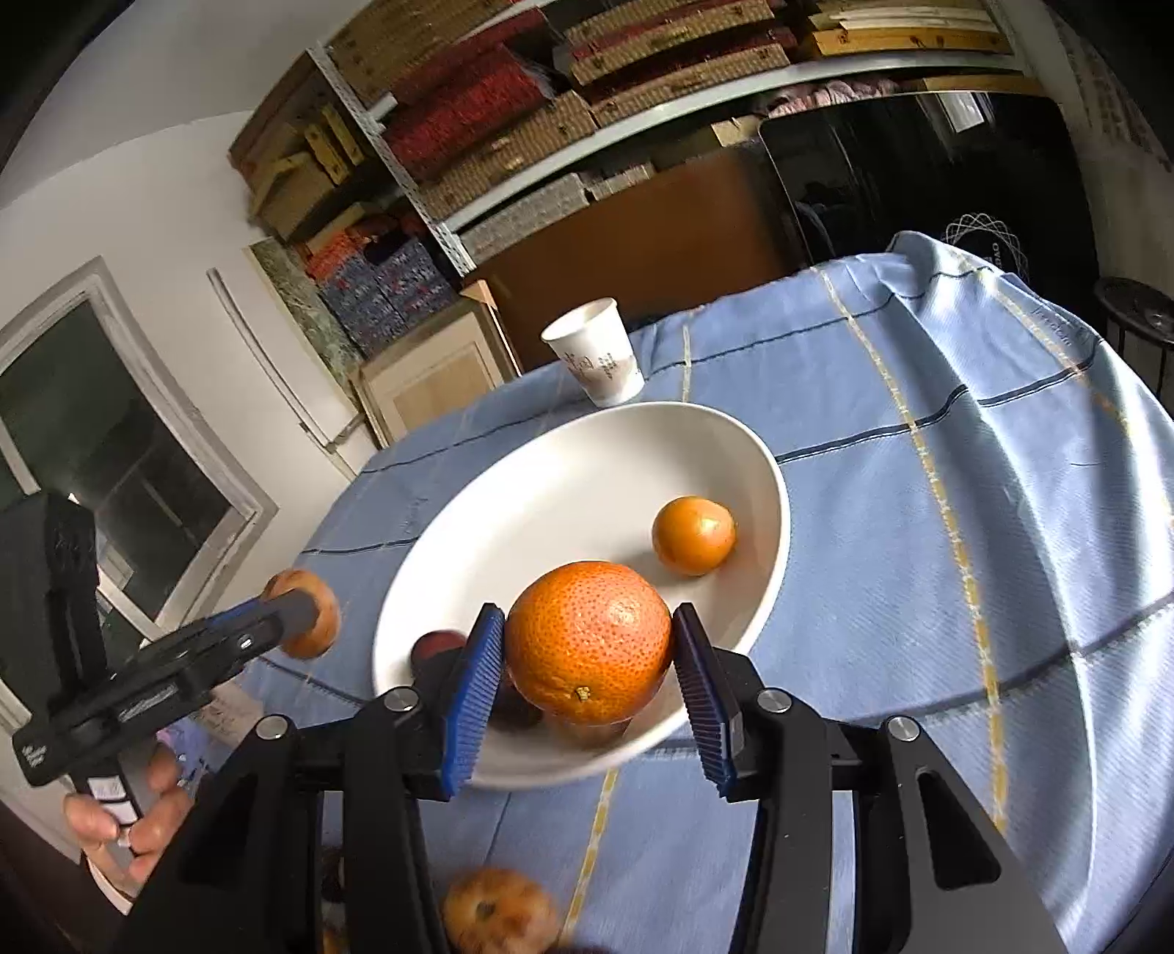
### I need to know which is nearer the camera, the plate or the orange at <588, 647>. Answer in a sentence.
Of the plate and the orange at <588, 647>, the one in front from the camera's view is the orange.

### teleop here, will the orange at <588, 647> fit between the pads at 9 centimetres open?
yep

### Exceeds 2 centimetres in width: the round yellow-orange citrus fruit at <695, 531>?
yep

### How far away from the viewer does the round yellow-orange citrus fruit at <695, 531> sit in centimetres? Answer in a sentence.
The picture puts the round yellow-orange citrus fruit at <695, 531> at a depth of 20 centimetres.

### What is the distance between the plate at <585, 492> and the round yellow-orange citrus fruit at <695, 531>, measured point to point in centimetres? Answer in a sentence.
The round yellow-orange citrus fruit at <695, 531> lies at a distance from the plate at <585, 492> of about 13 centimetres.

